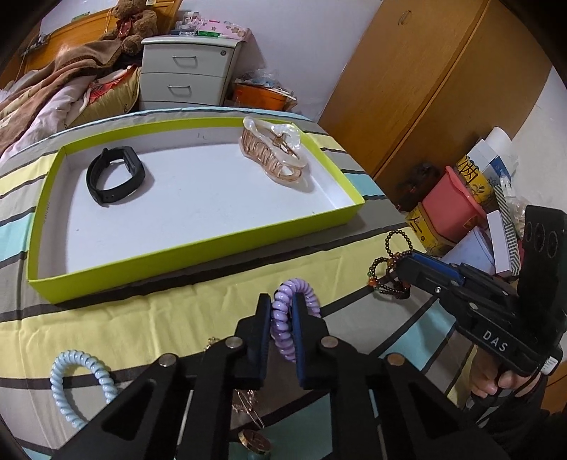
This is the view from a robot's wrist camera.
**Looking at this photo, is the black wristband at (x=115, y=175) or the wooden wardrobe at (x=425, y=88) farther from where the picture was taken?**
The wooden wardrobe.

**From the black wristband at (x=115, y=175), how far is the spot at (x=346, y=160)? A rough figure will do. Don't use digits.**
Thirty-one centimetres.

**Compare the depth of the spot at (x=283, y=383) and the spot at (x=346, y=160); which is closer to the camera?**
The spot at (x=283, y=383).

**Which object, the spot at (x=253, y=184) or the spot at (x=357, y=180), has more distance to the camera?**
The spot at (x=357, y=180).

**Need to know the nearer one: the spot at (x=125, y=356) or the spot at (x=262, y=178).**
The spot at (x=125, y=356).

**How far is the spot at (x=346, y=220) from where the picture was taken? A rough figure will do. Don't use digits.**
Twenty-one centimetres.

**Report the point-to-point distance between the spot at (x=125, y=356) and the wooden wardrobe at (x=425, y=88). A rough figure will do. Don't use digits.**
Eighty-five centimetres.

